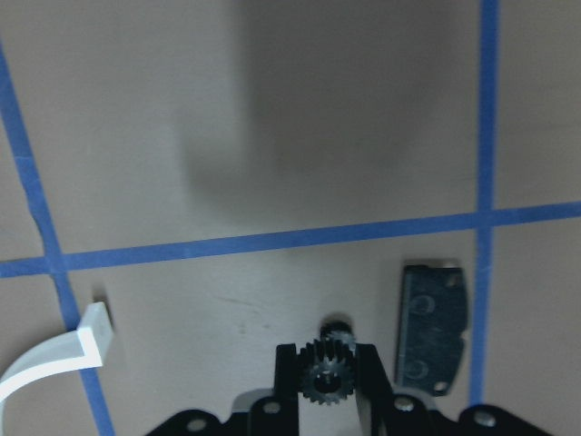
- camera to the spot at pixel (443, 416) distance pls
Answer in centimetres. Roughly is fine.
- 12 centimetres
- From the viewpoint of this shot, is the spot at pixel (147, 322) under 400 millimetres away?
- yes
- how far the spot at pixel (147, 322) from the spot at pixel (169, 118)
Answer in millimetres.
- 118 millimetres
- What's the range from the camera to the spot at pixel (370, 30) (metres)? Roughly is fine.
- 0.21 metres
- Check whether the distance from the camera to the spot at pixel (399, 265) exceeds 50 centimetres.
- no
